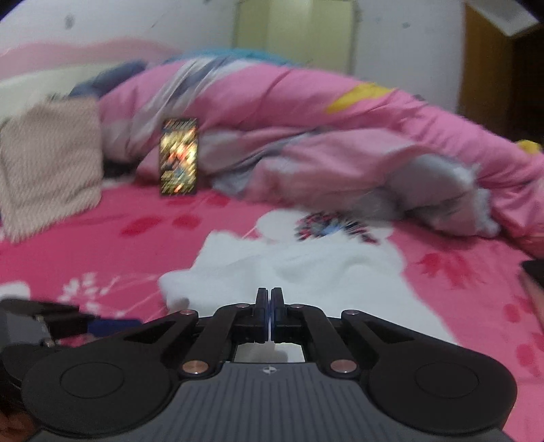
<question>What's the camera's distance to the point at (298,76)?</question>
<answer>Roughly 16.6 inches from the viewpoint.</answer>
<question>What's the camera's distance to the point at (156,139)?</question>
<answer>Roughly 18.2 inches from the viewpoint.</answer>
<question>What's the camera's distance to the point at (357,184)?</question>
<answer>Roughly 15.9 inches from the viewpoint.</answer>
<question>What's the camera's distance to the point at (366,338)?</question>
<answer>Roughly 2.7 inches from the viewpoint.</answer>
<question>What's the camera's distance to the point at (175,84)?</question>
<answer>Roughly 16.6 inches from the viewpoint.</answer>
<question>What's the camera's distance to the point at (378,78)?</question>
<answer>Roughly 74.9 inches from the viewpoint.</answer>
